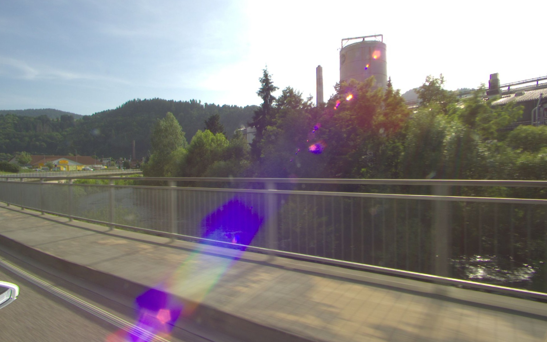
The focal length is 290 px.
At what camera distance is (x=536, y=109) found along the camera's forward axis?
4723 cm

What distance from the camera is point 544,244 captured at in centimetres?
1540

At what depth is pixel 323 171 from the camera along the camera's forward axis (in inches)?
1034

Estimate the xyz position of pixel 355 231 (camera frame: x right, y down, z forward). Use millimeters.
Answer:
(7081, 5021, 24917)

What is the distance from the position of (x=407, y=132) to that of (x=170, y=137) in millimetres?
40455

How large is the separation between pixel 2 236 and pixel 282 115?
82.6ft

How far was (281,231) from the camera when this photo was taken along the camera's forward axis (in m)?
21.0

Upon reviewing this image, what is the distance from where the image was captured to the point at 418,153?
66.5 ft

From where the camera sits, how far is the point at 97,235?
6228 mm

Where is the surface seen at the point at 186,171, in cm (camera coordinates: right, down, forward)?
(-1208, 0, 4005)

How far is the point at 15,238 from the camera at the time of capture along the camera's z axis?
6.14 meters

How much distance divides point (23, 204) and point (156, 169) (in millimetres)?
42947

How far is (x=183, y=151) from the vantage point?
50.5 meters

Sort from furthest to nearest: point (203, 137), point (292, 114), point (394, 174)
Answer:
point (203, 137) → point (292, 114) → point (394, 174)

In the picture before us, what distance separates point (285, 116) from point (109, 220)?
24.0 m

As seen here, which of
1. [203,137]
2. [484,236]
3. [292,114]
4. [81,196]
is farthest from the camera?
[203,137]

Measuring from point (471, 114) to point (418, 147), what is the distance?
3.80 m

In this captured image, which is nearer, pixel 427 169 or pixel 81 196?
pixel 81 196

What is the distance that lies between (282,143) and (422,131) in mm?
11833

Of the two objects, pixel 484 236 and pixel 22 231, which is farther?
pixel 484 236

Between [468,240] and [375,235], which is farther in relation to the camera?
[375,235]

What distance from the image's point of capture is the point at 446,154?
18.2 metres

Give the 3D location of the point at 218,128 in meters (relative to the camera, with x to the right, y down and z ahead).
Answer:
(-12.21, -9.03, 64.17)
